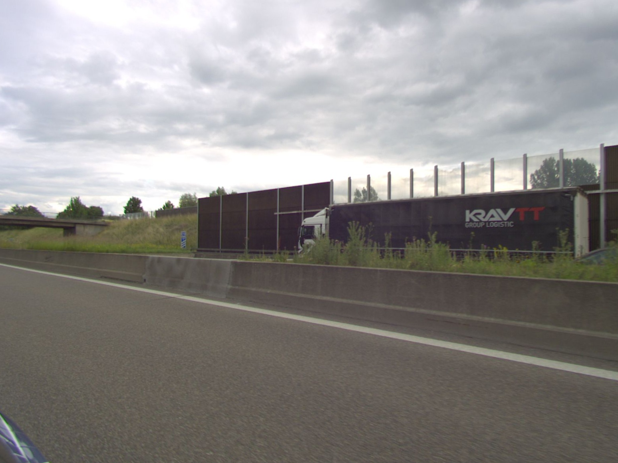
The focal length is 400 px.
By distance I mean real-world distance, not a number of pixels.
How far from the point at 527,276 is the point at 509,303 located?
1.03m

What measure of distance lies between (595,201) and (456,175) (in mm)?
12606

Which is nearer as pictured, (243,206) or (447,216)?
(447,216)

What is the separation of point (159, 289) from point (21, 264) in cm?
1706

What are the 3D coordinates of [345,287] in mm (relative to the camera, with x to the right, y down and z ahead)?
(689, 1025, 7480)

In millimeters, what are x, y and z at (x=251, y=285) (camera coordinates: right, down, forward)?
(-1355, 1241, 9433)

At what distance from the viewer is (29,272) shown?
1976 cm

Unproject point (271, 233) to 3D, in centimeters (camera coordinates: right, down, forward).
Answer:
(-373, 22, 4056)

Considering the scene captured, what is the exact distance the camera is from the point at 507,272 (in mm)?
6901

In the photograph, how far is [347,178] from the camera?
34.1 meters

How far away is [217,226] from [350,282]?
41.5 meters

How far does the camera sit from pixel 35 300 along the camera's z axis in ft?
34.0

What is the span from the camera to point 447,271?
23.3 ft

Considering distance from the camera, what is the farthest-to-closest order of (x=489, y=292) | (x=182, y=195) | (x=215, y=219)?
(x=182, y=195), (x=215, y=219), (x=489, y=292)

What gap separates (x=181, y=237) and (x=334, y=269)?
58.0 meters

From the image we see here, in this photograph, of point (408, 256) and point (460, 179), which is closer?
point (408, 256)

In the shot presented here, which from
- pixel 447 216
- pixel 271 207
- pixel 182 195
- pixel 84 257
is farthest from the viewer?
pixel 182 195

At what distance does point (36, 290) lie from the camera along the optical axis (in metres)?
12.4

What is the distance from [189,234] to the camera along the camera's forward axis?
61.3 m

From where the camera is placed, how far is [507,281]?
18.1ft

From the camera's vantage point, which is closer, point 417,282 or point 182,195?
point 417,282

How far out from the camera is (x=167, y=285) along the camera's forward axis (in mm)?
12036

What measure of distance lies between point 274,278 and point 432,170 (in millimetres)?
22674
